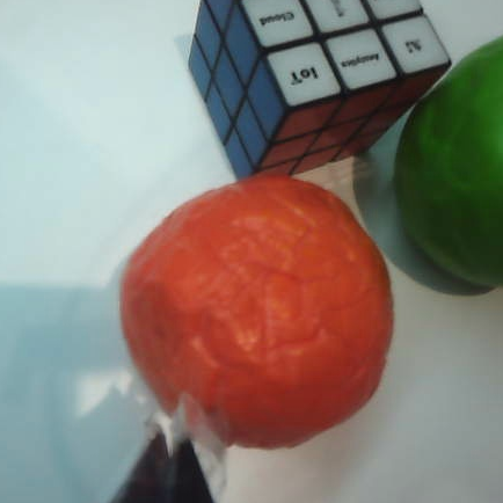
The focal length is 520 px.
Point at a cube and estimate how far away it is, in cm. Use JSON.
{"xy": [314, 56], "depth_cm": 14.8}
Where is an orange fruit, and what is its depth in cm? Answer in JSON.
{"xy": [257, 308], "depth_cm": 11.2}
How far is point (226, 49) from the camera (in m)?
0.165
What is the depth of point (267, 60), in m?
0.145
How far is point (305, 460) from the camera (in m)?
0.173
